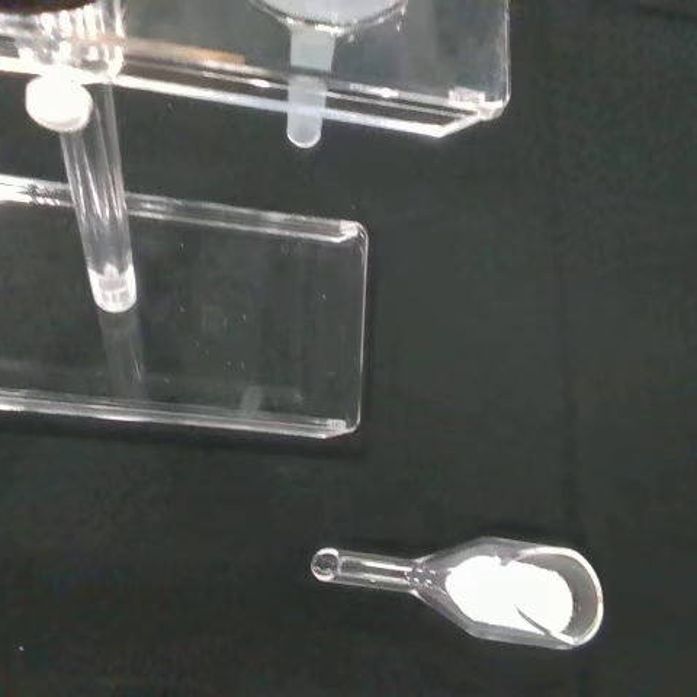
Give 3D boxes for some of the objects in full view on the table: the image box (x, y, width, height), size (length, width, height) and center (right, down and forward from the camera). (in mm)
clear scoop: [311, 537, 293, 112], [103, 34, 15], [39, 85, 324] mm

